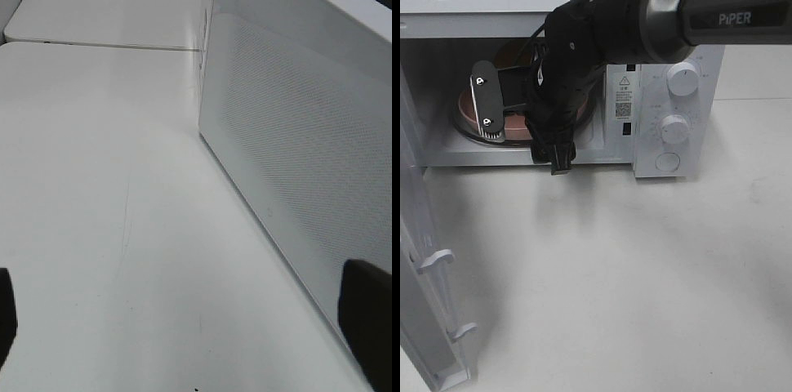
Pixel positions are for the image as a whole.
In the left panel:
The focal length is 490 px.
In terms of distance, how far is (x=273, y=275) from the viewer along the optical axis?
37.6 centimetres

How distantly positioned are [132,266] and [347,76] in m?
0.20

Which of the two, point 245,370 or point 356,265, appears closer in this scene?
point 356,265

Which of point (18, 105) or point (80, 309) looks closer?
point (80, 309)

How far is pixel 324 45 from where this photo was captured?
275 millimetres

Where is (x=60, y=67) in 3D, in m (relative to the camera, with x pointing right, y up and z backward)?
(-0.151, 0.143, -0.551)

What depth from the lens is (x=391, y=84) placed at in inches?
9.32

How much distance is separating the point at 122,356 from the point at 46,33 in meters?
0.43

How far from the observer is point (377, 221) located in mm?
272

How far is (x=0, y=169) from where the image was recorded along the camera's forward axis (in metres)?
0.43

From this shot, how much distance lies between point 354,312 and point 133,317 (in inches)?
9.81

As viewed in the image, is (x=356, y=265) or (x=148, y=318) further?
(x=148, y=318)

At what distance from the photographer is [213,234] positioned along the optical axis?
1.312ft

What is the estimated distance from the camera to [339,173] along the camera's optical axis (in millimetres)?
292

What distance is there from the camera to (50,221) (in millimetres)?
396

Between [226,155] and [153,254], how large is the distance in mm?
117

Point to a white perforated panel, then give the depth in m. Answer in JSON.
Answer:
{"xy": [306, 156], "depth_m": 0.318}

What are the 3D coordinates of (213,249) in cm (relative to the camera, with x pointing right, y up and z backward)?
(1.4, -4.2, -38.9)
